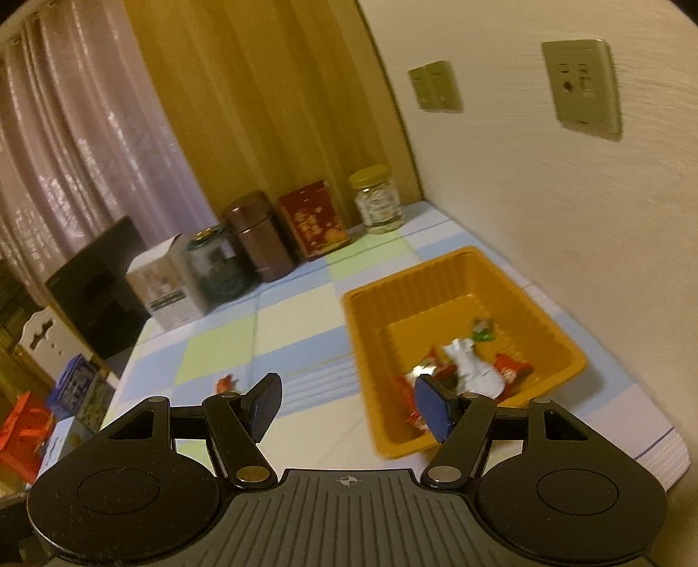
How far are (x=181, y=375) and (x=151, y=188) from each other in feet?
4.139

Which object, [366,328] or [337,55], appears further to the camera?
[337,55]

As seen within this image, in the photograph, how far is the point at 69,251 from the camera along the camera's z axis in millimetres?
1380

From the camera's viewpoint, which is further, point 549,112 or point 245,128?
point 245,128

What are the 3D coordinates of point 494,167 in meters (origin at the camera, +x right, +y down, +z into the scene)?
(0.218, -0.199, 0.419)

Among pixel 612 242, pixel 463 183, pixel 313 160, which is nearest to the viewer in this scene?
pixel 612 242

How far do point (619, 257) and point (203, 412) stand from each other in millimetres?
356

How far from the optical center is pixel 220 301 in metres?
0.748

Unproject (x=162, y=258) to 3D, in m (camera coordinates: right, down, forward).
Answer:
(-0.402, -0.095, 0.628)

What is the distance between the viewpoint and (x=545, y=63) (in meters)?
0.208

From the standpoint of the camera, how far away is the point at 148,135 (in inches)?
48.53

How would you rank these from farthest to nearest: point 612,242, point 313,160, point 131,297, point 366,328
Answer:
point 131,297 → point 313,160 → point 366,328 → point 612,242

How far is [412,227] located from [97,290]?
952 mm

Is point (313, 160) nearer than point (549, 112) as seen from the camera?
No

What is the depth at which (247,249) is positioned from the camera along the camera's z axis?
0.699 metres

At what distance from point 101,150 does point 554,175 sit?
1.859 meters

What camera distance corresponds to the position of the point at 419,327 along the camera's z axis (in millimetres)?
456

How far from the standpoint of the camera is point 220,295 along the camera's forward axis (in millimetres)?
726

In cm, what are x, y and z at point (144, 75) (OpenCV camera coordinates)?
(-97.1, -109.1, 105.4)

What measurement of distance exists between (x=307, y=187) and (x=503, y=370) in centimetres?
51.9

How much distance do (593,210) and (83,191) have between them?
1974 mm

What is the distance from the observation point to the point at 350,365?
0.449 metres

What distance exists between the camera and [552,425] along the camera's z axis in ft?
0.242
